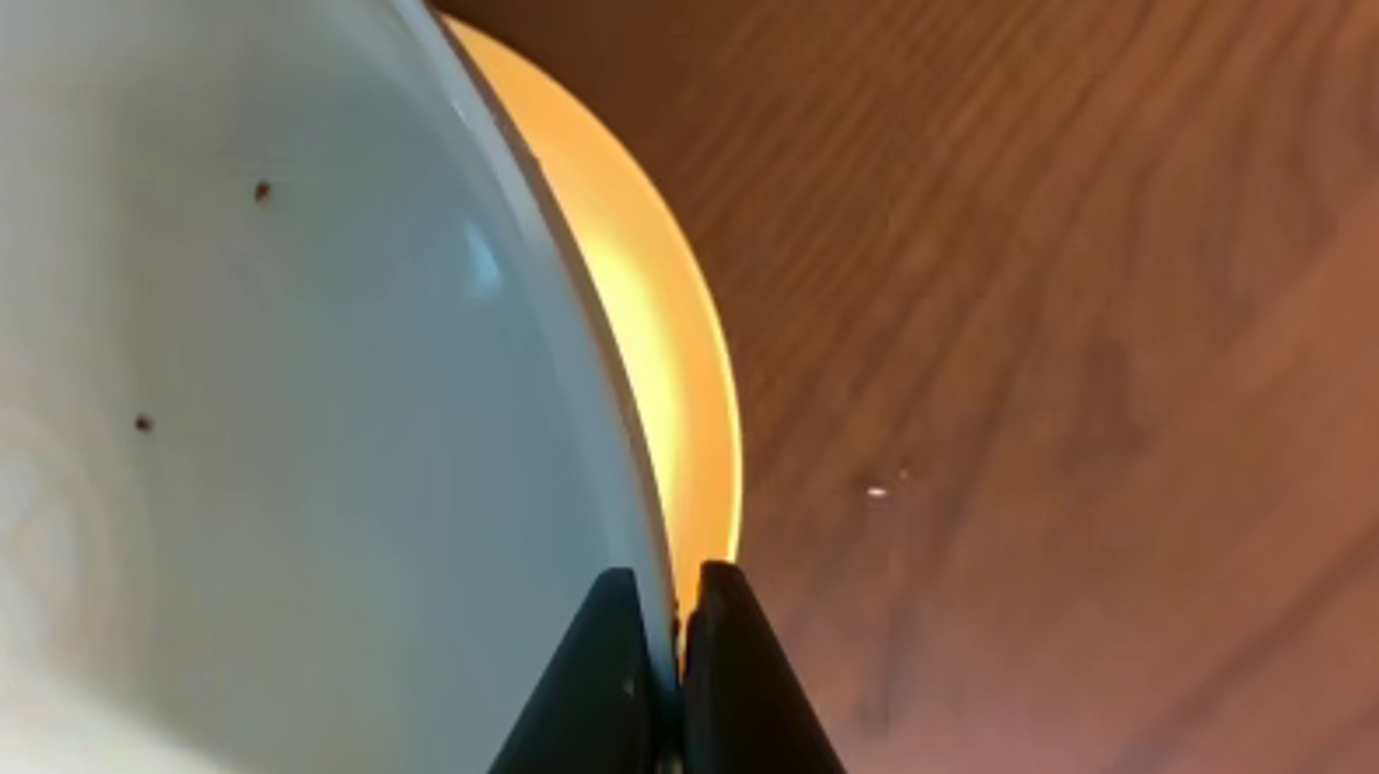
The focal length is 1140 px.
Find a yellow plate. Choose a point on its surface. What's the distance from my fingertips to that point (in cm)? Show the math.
Where the fingertips would meet: pixel (652, 668), depth ≈ 9.5 cm
Yellow plate: pixel (621, 222), depth ≈ 21.4 cm
Ahead = object depth − fingertip depth = 21.4 − 9.5 = 11.9 cm
Right of the fingertips ≈ -0.6 cm
Down from the fingertips ≈ -4.0 cm
Distance = √(ahead² + right² + down²) = √(11.9² + (-0.6)² + (-4.0)²) = 12.6 cm
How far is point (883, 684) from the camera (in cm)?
22.2
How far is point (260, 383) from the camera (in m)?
0.137
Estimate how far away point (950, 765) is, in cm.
22.0
